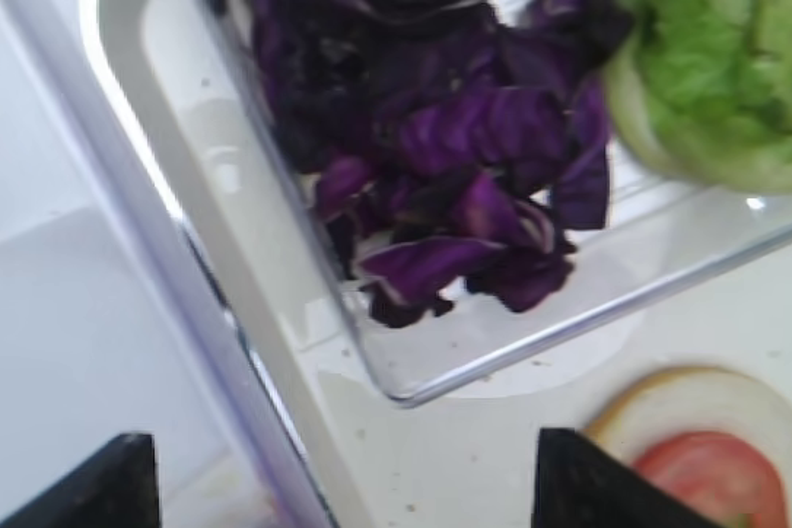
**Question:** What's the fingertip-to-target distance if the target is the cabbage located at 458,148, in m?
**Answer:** about 0.108 m

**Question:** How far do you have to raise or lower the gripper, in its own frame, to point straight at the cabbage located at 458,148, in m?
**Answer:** 0.042 m up

